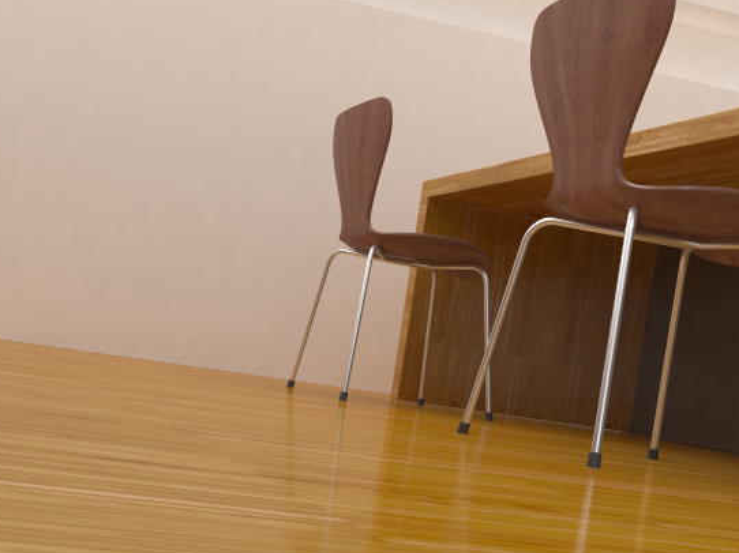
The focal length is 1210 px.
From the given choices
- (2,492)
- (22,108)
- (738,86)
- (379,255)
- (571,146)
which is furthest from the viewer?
(738,86)

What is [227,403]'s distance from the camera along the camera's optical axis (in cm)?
180

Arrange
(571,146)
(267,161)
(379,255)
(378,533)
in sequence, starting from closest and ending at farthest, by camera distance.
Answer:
1. (378,533)
2. (571,146)
3. (379,255)
4. (267,161)

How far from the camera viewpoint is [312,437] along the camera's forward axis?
1356mm

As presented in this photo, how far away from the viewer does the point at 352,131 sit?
9.51ft

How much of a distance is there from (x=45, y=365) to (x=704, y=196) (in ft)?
3.85

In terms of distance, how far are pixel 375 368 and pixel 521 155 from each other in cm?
86

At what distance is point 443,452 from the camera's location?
1.44 metres

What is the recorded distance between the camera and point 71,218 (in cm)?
357

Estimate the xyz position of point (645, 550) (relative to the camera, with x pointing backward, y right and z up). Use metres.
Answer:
(-0.79, 0.18, -0.18)

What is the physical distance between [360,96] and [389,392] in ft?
3.12

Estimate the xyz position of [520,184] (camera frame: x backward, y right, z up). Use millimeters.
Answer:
(-2909, 351, 214)

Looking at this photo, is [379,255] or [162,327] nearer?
[379,255]

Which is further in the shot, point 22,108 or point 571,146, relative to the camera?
point 22,108

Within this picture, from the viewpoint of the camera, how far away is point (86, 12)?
11.8ft

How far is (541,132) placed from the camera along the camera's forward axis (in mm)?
4115

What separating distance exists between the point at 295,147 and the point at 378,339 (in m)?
0.67

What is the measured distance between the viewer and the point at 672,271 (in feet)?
11.4

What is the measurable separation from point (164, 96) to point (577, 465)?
239 cm

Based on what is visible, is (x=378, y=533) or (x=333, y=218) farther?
(x=333, y=218)

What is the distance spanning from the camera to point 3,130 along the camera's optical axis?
3.51 meters

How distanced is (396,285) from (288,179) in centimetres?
49

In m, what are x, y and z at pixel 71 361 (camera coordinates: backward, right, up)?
(-2.56, -0.64, -0.18)
